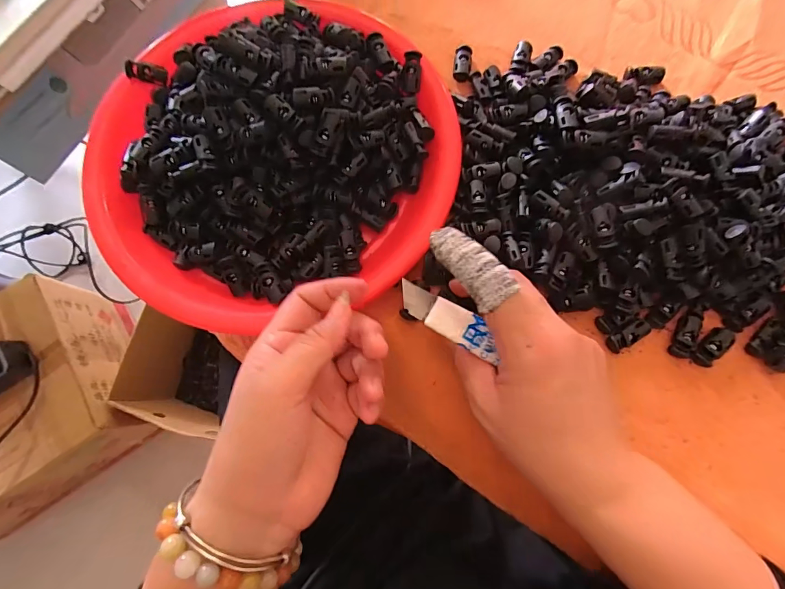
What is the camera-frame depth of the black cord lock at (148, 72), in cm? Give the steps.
Opposite edges: (124, 67), (168, 77)
Physical size across the view ≈ 3.4 cm
Size in pixels = √((168 - 124)² + (77 - 67)²) = 45 px
Focal length ≈ 400 px
Depth = focal length · physical size / size in pixels = 400 · 3.4 / 45 = 30.2 cm
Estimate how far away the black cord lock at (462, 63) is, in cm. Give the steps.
Opposite edges: (464, 45), (460, 82)
Physical size across the view ≈ 3.0 cm
Size in pixels = √((464 - 460)² + (82 - 45)²) = 37 px
Depth = focal length · physical size / size in pixels = 400 · 3.0 / 37 = 32.4 cm
